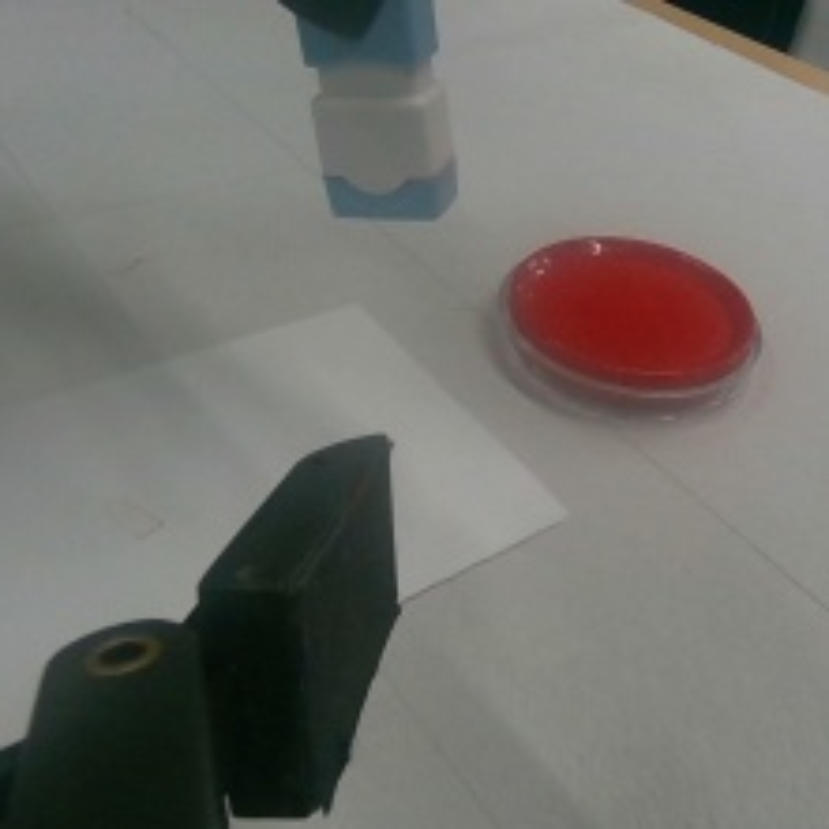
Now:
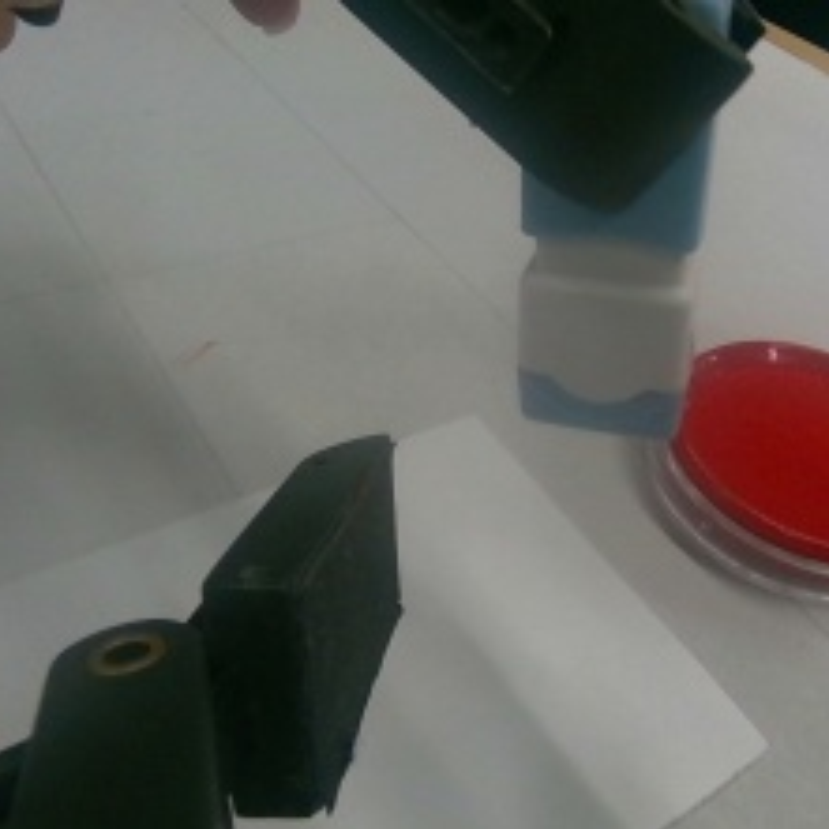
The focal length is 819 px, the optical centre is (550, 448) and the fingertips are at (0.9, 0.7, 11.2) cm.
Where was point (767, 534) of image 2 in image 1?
[580, 368]
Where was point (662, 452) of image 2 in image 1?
[504, 319]
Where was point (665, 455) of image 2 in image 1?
[505, 319]
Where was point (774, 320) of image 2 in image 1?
[607, 222]
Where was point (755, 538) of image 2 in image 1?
[578, 374]
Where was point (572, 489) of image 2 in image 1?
[432, 350]
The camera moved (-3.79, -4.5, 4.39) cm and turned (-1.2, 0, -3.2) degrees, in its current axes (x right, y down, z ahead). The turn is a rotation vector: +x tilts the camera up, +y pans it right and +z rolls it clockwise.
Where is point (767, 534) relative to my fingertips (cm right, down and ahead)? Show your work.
Same point in image 1: (580, 368)
Lens distortion: small
Without the rotation = (580, 368) rotated by (1.2, 0, 3.2) degrees = (585, 352)
Parallax in x = 585 - 767 = -182 px
Pixels from centre = 585 - 550 = 35 px
Depth = (focal length · move right - pixels from centre · move ahead) / parallax = (819 · (-3.79) - 35 · 4.39) / (-182) = (-3104.01 - 153.65) / (-182) = -3257.66 / (-182) = 17.9 cm
Right of the camera = (x - centre x) · depth / focal length = (767 - 550) · 17.9 / 819 = 4.7 cm
Down from the camera = (y - centre y) · depth / focal length = (534 - 448) · 17.9 / 819 = 1.9 cm
Offset = (right, down, depth) - fingertips = (4.7, 1.9, 17.9) - (0.9, 0.7, 11.2) = (3.8, 1.2, 6.7) cm
Between the fingers? no
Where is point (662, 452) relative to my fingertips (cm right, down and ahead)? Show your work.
Same point in image 1: (504, 319)
Lens distortion: small
Without the rotation = (504, 319) rotated by (1.2, 0, 3.2) degrees = (512, 299)
Parallax in y = 299 - 452 = -153 px
Pixels from centre = 299 - 448 = -149 px
Depth = (focal length · move down - pixels from centre · move ahead) / parallax = (819 · (-4.5) - (-149) · 4.39) / (-153) = (-3685.5 - (-654.11)) / (-153) = -3031.39 / (-153) = 19.8 cm
Right of the camera = (x - centre x) · depth / focal length = (662 - 550) · 19.8 / 819 = 2.7 cm
Down from the camera = (y - centre y) · depth / focal length = (452 - 448) · 19.8 / 819 = 0.1 cm
Offset = (right, down, depth) - fingertips = (2.7, 0.1, 19.8) - (0.9, 0.7, 11.2) = (1.8, -0.6, 8.6) cm
Between the fingers? no
